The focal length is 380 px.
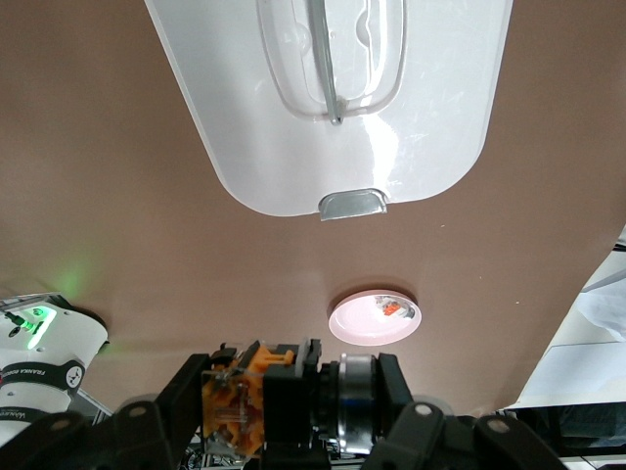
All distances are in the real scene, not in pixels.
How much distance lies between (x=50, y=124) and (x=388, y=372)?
0.511m

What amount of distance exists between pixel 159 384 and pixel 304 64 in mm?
948

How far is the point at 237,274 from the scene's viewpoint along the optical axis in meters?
0.666

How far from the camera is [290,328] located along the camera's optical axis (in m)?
0.793

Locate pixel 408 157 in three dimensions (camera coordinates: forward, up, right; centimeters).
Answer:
(33.0, 7.2, 8.1)

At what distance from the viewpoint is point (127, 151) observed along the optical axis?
486 millimetres

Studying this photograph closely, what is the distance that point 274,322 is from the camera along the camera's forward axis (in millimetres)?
777

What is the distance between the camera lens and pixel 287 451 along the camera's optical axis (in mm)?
131

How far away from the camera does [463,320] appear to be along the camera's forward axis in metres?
0.782

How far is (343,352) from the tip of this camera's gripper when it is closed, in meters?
0.738

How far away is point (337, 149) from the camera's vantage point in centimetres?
32.2

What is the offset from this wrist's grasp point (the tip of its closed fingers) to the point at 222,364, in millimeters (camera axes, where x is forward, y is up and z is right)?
(-15, 13, -26)

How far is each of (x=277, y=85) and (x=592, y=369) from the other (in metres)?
1.112

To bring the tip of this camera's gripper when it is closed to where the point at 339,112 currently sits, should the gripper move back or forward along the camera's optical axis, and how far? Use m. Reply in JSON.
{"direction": "forward", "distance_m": 0.130}

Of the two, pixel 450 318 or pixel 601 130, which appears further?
pixel 450 318

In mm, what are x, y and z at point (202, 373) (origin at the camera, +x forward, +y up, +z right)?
(143, -51, -43)

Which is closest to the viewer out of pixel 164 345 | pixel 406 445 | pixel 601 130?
pixel 406 445

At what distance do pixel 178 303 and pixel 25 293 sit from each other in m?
0.273

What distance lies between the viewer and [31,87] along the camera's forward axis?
42.7cm

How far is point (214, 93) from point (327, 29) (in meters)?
0.097

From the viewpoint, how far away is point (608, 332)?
2.756 ft

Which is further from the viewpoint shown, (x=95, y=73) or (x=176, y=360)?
(x=176, y=360)

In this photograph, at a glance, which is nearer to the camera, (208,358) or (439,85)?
(208,358)

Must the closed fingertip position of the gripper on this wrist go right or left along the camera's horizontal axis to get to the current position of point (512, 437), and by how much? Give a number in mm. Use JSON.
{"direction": "right", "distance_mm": 62}

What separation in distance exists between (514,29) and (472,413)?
1106 mm

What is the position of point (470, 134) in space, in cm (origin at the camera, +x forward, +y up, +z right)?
(31.8, 8.8, 13.0)

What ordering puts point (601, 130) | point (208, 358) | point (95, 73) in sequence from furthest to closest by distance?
point (601, 130) → point (95, 73) → point (208, 358)
